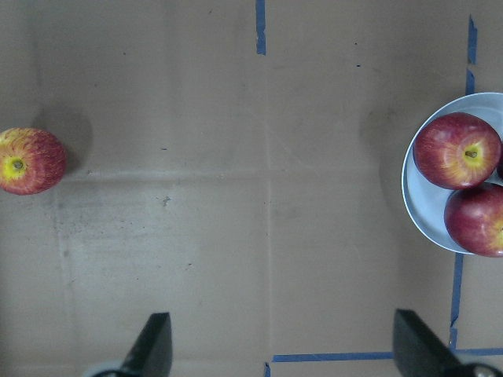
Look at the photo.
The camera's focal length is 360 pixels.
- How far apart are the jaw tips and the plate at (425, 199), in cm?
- ~32.1 cm
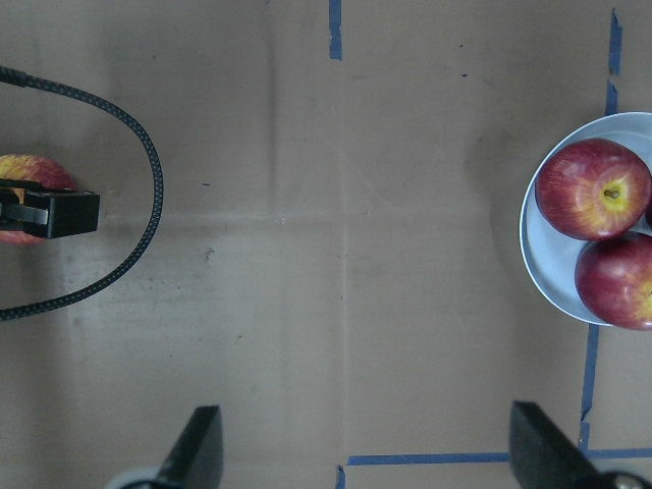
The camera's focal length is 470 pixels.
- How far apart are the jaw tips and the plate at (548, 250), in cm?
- ~31.3 cm
